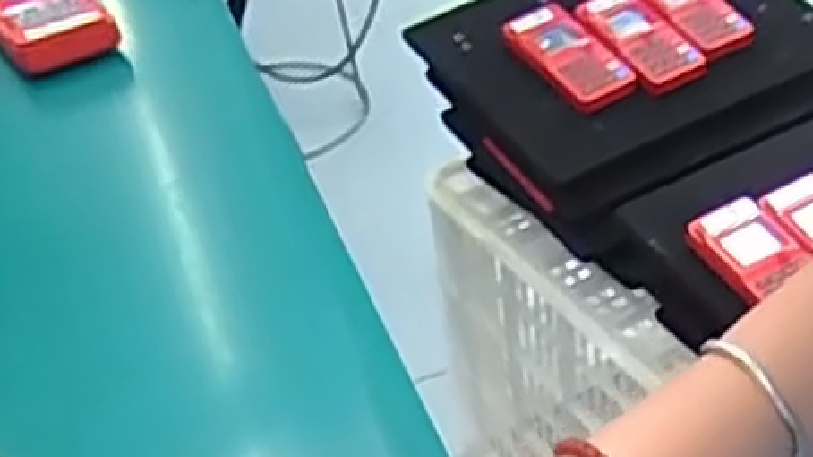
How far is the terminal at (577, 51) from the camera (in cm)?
106.7
